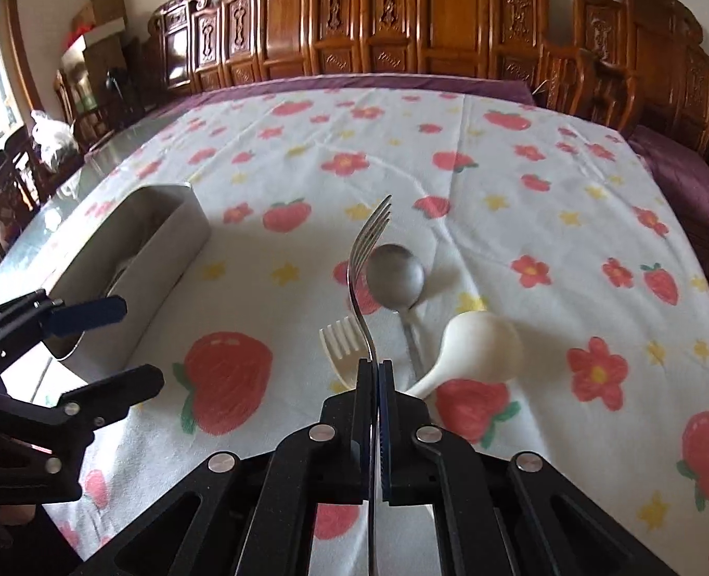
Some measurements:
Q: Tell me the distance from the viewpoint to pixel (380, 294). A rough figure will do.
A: Depth: 227 millimetres.
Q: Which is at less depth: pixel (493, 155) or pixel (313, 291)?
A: Pixel (313, 291).
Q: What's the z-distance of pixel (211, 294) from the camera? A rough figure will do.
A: 256 millimetres, roughly.
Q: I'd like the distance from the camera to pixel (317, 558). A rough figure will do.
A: Its depth is about 128 millimetres.
